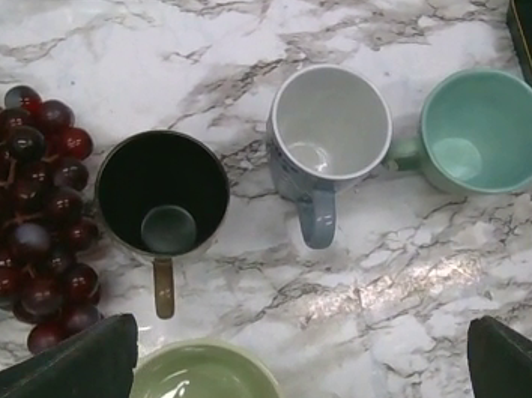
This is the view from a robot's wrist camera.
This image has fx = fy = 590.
To wedge a folded napkin into the gap between the green cup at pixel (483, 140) and the mug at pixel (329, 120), which side of the green cup should it go against, from the camera's view: right or left? left
Swinging the camera right or left would put the green cup farther from the centre of view. Which is it? left
